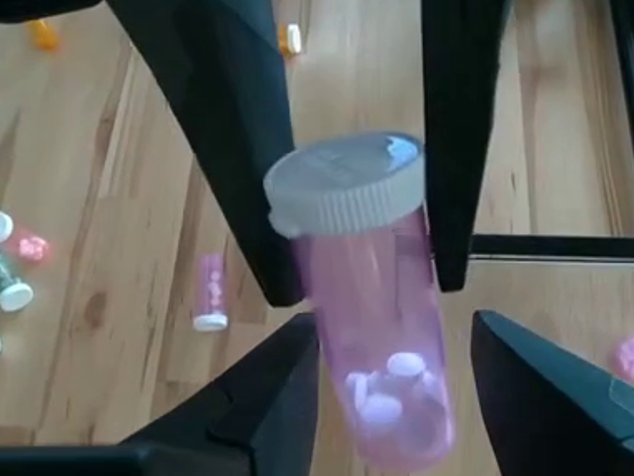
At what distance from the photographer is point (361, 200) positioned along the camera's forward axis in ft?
0.27

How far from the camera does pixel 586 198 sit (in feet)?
1.51

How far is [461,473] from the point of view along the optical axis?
0.40 m

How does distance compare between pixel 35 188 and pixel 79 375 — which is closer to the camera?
pixel 79 375

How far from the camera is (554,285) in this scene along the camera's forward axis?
0.954 ft

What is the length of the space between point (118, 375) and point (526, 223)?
371 millimetres

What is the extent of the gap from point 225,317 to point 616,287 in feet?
0.99

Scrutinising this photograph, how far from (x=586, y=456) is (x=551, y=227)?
0.43 meters

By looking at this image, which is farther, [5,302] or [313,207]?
[5,302]

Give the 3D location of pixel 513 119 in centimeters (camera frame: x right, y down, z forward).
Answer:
(18.6, -11.2, 49.8)

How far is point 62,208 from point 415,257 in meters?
0.51

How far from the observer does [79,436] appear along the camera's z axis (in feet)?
1.47

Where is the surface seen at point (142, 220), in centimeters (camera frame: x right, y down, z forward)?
(-16.0, -1.6, 51.2)

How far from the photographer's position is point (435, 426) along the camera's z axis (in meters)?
0.11

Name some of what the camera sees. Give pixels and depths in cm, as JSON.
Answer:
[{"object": "shelf", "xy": [593, 300], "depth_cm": 28.5}, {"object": "pink medicine bottle", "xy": [376, 340], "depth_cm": 10.0}]

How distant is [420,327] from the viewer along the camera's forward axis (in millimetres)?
101

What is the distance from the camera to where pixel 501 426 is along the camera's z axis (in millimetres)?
89

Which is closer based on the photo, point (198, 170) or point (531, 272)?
point (531, 272)
